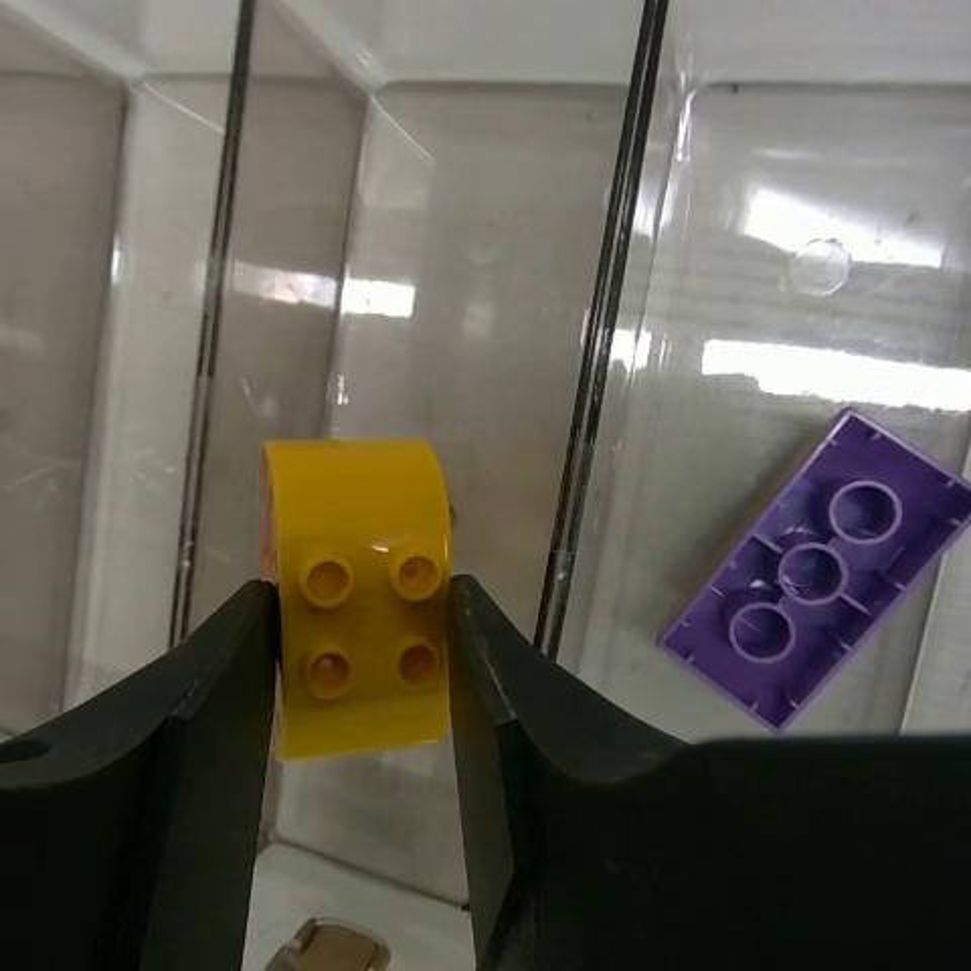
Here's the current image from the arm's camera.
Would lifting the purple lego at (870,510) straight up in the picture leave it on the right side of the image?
Yes
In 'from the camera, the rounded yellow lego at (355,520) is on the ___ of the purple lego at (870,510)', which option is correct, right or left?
Left
